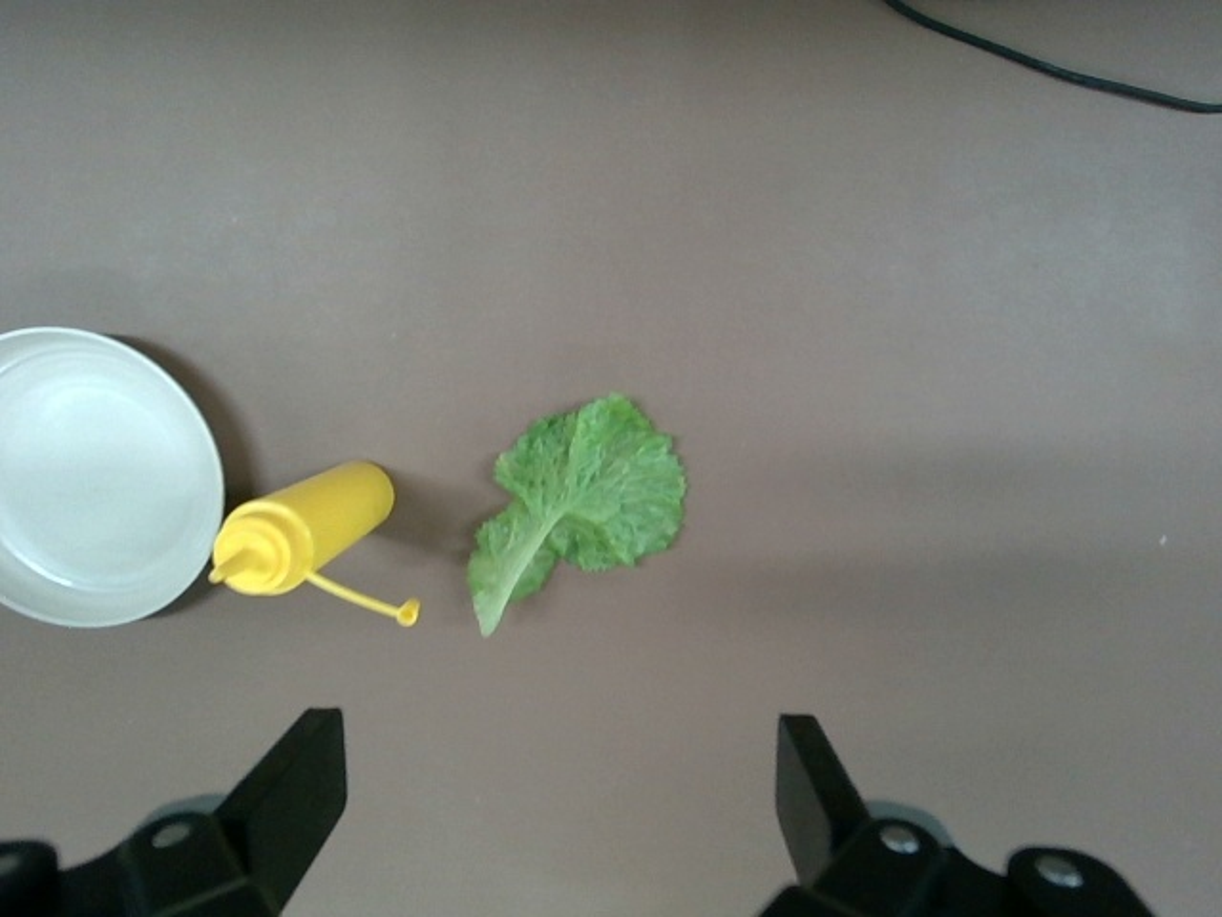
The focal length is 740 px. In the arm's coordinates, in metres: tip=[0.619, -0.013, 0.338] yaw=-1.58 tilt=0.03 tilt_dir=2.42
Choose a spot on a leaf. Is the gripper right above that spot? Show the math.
Leaf: pixel (596, 482)
Where the gripper would land: (605, 484)
Error right in the picture ≈ -0.006 m
Error up in the picture ≈ 0.002 m
Picture right, in the arm's axes = (cos(yaw), sin(yaw)) = (cos(-1.58), sin(-1.58)) = (-0.009, -1.000)
Picture up, in the arm's axes = (-sin(yaw), cos(yaw)) = (1.000, -0.009)
Move = error right × picture right + error up × picture up = -0.006 × (-0.009, -1.000) + 0.002 × (1.000, -0.009) = (0.002, 0.006) m
Goal = tip + move = (0.619, -0.013) + (0.002, 0.006) = (0.621, -0.007) m
Length of the move = √(0.002² + 0.006²) = 0.006 m
Lined up (within 0.02 m)? 0.006 < 0.02, so yes
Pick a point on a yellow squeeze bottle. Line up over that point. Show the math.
Yellow squeeze bottle: pixel (273, 545)
Where the gripper would land: (605, 484)
Error right in the picture ≈ -0.155 m
Error up in the picture ≈ -0.004 m
Picture right, in the arm's axes = (cos(yaw), sin(yaw)) = (cos(-1.58), sin(-1.58)) = (-0.009, -1.000)
Picture up, in the arm's axes = (-sin(yaw), cos(yaw)) = (1.000, -0.009)
Move = error right × picture right + error up × picture up = -0.155 × (-0.009, -1.000) + (-0.004) × (1.000, -0.009) = (-0.003, 0.155) m
Goal = tip + move = (0.619, -0.013) + (-0.003, 0.155) = (0.616, 0.142) m
Length of the move = √((-0.003)² + 0.155²) = 0.155 m
Lined up before moving (within 0.02 m)? 0.155 ≥ 0.02, so no
